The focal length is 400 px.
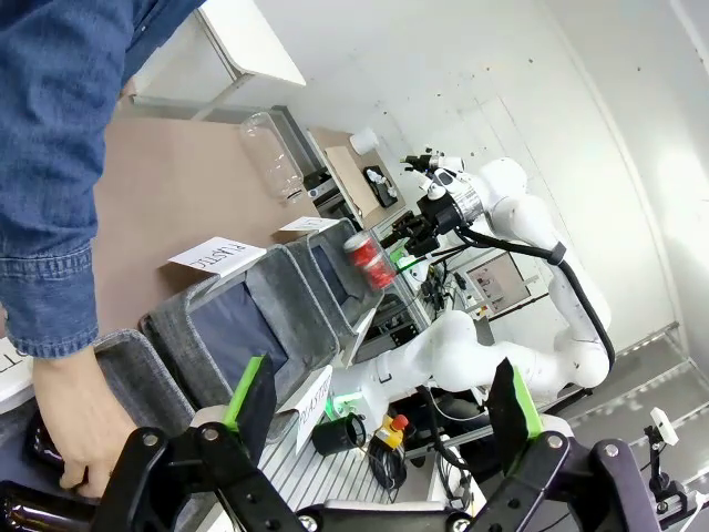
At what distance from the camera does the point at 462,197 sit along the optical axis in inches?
30.45

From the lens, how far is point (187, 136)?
79.7 centimetres

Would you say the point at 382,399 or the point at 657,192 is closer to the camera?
the point at 382,399

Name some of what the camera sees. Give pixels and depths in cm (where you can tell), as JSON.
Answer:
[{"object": "red can", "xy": [374, 264], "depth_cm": 102.3}, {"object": "basket", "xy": [334, 272]}]

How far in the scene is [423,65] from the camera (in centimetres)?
295.2

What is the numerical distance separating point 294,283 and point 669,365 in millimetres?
3362

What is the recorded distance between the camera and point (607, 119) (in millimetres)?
2613

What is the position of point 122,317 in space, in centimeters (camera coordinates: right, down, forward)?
(-31.7, 4.1, 46.3)

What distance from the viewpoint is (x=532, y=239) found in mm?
742

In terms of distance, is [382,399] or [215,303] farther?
[382,399]

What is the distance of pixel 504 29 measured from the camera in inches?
104.37

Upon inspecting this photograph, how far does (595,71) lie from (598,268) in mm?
1642

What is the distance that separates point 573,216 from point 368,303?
262.1cm

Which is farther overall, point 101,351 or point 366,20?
point 366,20

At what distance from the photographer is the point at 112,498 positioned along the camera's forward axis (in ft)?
0.241

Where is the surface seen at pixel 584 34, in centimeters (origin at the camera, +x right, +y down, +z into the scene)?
(173.8, -197.4, 235.2)

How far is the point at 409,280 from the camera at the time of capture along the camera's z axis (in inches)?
84.45

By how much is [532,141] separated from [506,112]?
31.0 cm
